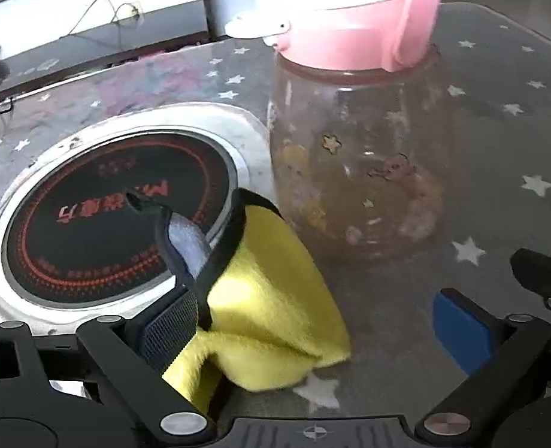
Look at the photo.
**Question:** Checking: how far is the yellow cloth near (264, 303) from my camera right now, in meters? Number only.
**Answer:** 0.205

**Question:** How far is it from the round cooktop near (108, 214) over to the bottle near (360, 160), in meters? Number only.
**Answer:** 0.248

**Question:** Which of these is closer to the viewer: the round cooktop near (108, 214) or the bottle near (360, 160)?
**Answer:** bottle

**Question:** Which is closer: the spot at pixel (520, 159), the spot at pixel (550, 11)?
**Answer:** spot at pixel (520, 159)

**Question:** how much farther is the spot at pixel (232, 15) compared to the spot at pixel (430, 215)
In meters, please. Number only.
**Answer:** 1.943

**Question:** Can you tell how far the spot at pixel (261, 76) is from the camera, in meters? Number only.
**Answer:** 0.529

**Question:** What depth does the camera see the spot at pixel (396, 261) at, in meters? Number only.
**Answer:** 0.294

